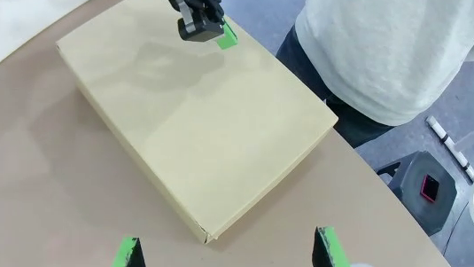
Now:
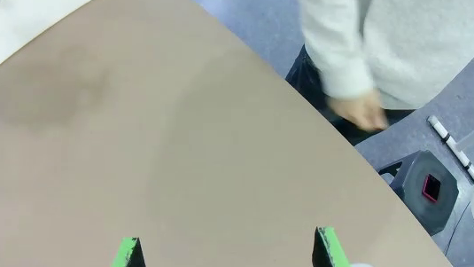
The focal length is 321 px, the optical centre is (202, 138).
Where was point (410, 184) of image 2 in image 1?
[408, 185]
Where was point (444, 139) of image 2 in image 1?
[442, 140]
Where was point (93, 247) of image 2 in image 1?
[91, 246]
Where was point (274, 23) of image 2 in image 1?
[273, 23]
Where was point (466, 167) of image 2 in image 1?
[464, 167]
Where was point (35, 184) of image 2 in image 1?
[34, 184]
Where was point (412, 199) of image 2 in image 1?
[410, 199]
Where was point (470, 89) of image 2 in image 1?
[468, 90]
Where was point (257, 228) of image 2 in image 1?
[256, 228]
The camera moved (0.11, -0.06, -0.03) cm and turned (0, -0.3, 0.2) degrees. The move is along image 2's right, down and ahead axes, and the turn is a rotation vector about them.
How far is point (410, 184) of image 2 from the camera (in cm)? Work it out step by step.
Same point in image 1: (408, 185)
Lens distortion: too large to triangulate
Depth by eye ~ 94.3 cm
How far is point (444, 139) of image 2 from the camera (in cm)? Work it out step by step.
Same point in image 1: (442, 140)
Lens distortion: too large to triangulate
Depth by eye ~ 143.1 cm
